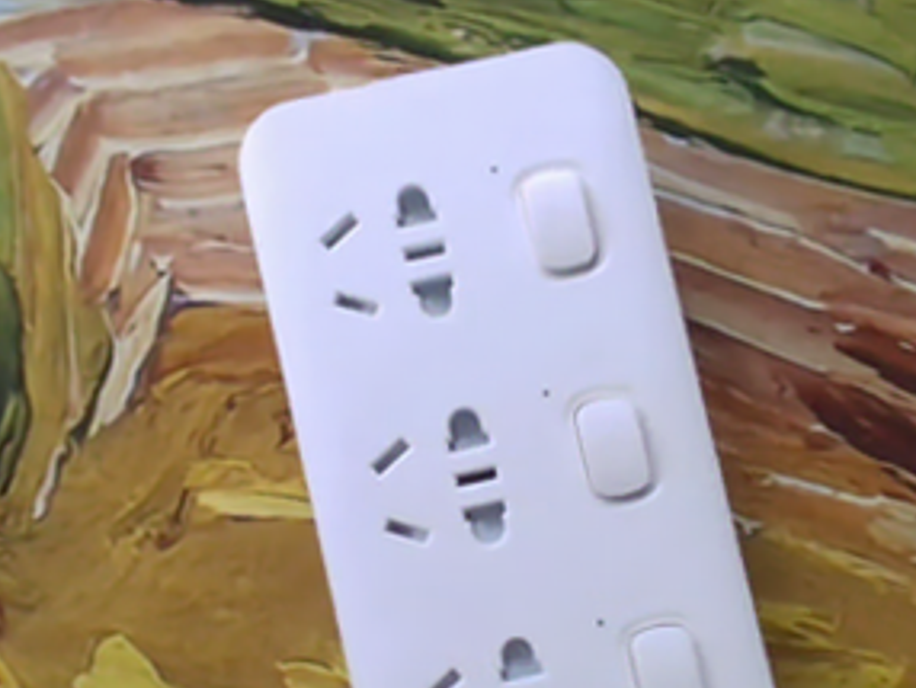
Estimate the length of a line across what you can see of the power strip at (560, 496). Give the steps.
Actual size ~ 7.1 cm
Endpoints: (323, 549), (720, 461)
Size in the image = sqrt((720 - 323)**2 + (549 - 461)**2) = 407 px
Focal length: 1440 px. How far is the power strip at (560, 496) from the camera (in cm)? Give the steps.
Depth = focal length * actual size / size in the image = 1440 * 7.1 / 407 = 25.1 cm
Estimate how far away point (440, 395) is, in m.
0.252
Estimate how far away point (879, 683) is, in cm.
27.9
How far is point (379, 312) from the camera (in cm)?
25.3
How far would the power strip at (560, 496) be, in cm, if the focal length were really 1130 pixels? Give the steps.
Depth = focal length * actual size / size in the image = 1130 * 7.1 / 407 = 19.7 cm
